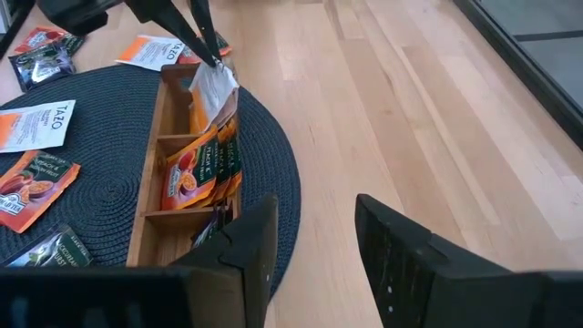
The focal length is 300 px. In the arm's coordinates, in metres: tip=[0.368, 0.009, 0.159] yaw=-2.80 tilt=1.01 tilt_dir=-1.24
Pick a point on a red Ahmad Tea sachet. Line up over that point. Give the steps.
Red Ahmad Tea sachet: at (37, 179)
Where the gripper would land: (300, 307)
Offset right in the picture ≈ -0.262 m
Offset up in the picture ≈ 0.111 m
Picture right, in the arm's axes = (cos(yaw), sin(yaw)) = (cos(-2.80), sin(-2.80)) = (-0.942, -0.335)
Picture up, in the arm's axes = (-sin(yaw), cos(yaw)) = (0.335, -0.942)
Move = offset right × picture right + offset up × picture up = -0.262 × (-0.942, -0.335) + 0.111 × (0.335, -0.942) = (0.284, -0.017) m
Target = tip + move = (0.368, 0.009) + (0.284, -0.017) = (0.652, -0.008) m
Length of the move = √(0.284² + (-0.017)²) = 0.285 m
Lined up before the move (within 0.02 m)? 0.285 ≥ 0.02, so no
